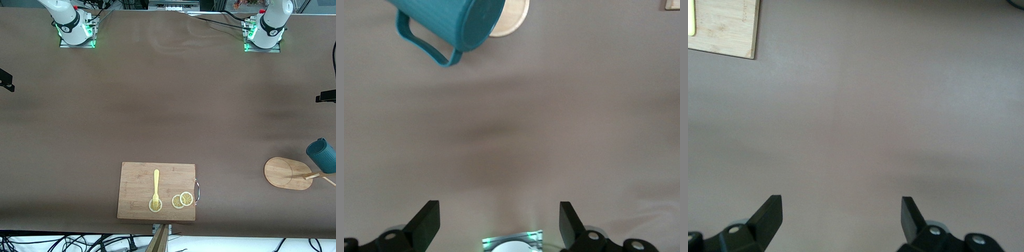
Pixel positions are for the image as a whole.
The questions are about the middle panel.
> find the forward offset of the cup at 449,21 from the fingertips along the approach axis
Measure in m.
0.054 meters from the fingertips.
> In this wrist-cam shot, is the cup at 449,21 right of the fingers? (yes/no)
no
